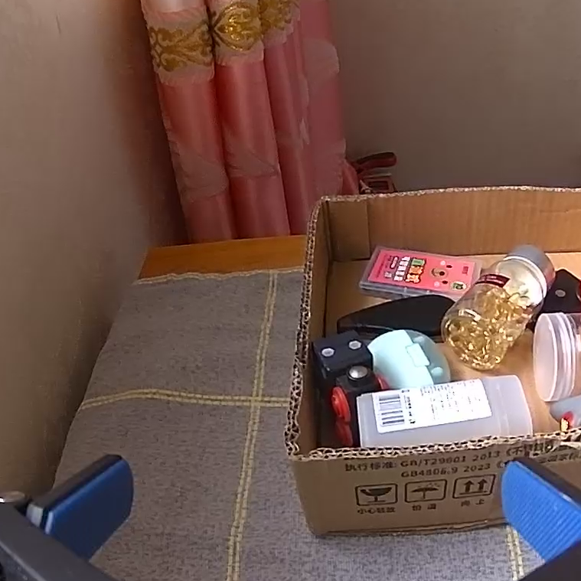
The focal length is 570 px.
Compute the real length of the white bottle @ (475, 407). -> 8.2 cm
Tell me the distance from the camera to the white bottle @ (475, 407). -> 26.1 cm
